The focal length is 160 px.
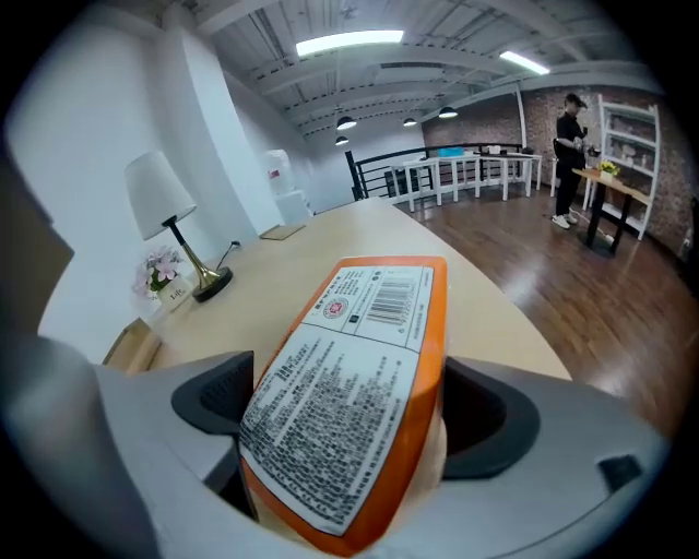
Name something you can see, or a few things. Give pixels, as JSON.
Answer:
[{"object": "person", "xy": [570, 153]}, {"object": "tissue pack", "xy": [350, 404]}]

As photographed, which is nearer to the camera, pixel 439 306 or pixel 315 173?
pixel 439 306

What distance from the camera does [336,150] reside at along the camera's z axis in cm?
447.4

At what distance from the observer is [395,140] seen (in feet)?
14.486

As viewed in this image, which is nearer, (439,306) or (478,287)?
(439,306)

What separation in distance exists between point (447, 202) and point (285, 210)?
99.08 inches

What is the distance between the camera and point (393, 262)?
10.9 centimetres

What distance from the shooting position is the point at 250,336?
179 millimetres

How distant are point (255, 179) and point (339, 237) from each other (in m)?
1.225

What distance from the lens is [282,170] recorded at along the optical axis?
133.2cm

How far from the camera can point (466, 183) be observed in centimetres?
269.9

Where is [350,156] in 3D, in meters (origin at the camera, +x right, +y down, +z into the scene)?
(0.013, -2.789, 3.251)

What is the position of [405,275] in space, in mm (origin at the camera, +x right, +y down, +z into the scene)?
(36, -2, 104)

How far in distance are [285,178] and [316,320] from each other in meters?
1.713

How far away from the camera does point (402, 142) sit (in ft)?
14.591

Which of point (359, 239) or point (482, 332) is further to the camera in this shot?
point (359, 239)

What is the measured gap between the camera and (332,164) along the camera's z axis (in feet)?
15.165

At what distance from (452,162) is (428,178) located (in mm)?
903
